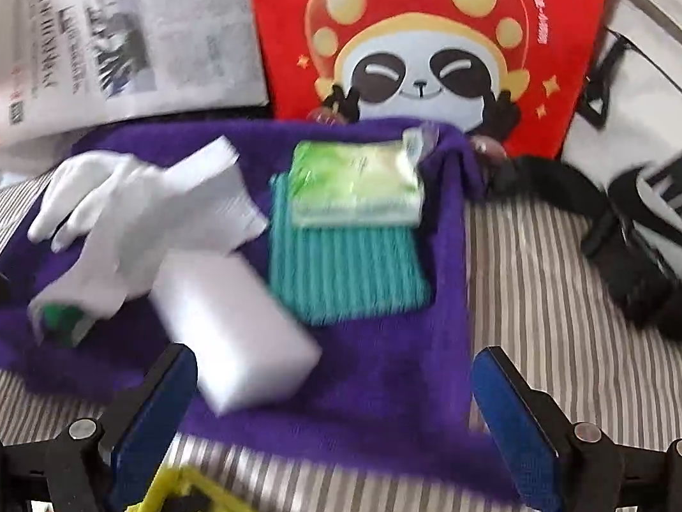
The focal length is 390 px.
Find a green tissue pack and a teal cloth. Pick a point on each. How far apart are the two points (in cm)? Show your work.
Green tissue pack: at (339, 185), depth ~ 21.1 cm
Teal cloth: at (328, 274), depth ~ 21.5 cm
Offset across the image ~ 4.8 cm
Depth offset = 21.5 - 21.1 = 0.4 cm
Total distance = sqrt(offset across the image**2 + depth offset**2) = sqrt(4.8**2 + 0.4**2) = 4.8 cm
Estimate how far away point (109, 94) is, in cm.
28.6
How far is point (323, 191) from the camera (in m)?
0.211
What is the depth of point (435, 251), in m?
0.221
